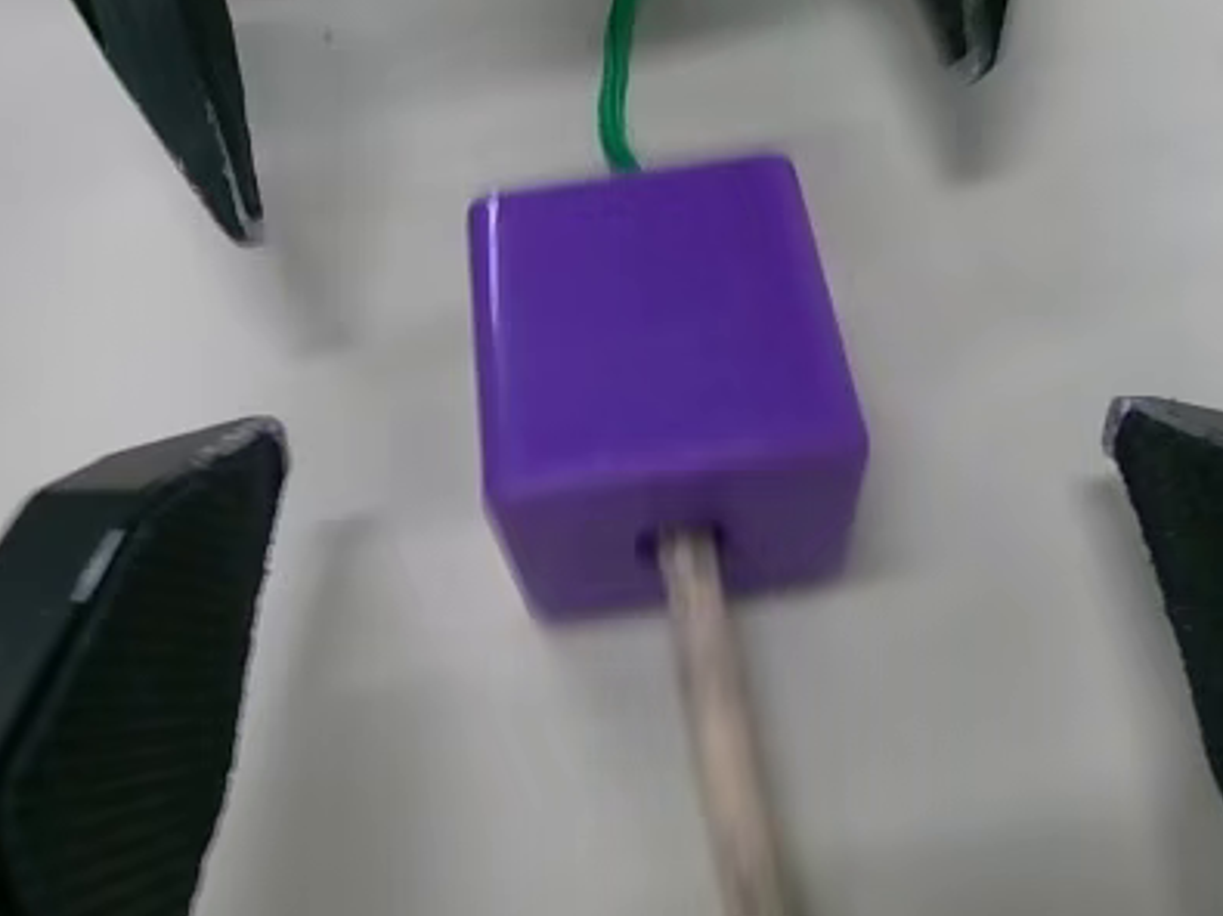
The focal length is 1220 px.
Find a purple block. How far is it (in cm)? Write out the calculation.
Location: (664, 385)
Edges: (480, 410), (842, 360)
Size in the image = √((842 − 480)² + (410 − 360)²) = 365 px
Actual size ≈ 2.8 cm
Distance from the camera = focal length × actual size ÷ size in the image = 1220 × 2.8 ÷ 365 = 9.4 cm
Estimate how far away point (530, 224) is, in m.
0.102
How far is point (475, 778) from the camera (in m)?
0.104
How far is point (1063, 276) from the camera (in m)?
0.121
